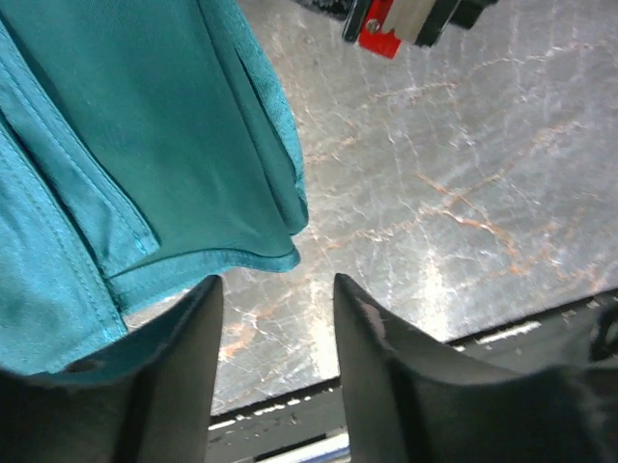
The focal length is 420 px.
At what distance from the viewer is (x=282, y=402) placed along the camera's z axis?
0.25m

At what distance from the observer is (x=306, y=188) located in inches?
7.40

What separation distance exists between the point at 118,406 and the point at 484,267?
9.02 inches

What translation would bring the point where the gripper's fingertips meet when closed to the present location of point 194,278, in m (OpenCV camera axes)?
(-0.040, 0.002, 0.038)

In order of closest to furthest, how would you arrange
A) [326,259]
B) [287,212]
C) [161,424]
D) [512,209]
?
[161,424] → [287,212] → [326,259] → [512,209]

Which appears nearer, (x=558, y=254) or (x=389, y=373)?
(x=389, y=373)

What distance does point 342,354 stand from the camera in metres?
0.13

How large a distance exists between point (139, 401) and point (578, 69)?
0.759 ft

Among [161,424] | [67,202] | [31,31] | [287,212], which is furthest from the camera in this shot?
[287,212]

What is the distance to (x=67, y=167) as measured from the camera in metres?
0.15

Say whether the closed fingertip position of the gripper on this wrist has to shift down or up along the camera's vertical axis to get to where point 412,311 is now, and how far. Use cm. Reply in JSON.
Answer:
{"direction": "down", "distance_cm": 2.7}

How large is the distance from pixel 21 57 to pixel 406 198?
16.6 centimetres

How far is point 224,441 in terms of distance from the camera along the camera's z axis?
0.25 meters

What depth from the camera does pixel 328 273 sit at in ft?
0.70

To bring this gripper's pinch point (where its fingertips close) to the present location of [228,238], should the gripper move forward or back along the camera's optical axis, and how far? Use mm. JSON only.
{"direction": "forward", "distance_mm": 33}

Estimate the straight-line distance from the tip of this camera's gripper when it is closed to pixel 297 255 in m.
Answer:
0.05

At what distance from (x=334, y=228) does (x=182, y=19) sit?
0.11 meters

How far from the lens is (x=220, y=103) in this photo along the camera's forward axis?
157 millimetres

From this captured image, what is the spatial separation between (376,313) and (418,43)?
0.204ft

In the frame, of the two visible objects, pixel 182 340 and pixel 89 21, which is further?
pixel 89 21

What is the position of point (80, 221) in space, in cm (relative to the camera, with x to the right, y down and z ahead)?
(-9.2, -0.4, 16.3)

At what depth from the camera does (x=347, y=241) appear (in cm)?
20.8

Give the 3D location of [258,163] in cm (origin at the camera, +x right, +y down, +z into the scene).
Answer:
(-2.1, -2.8, 17.3)

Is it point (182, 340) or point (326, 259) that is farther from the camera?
point (326, 259)

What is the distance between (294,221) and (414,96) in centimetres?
7.5

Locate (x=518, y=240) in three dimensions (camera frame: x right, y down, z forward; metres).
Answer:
(0.118, 0.005, 0.244)

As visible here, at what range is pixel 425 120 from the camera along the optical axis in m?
0.19
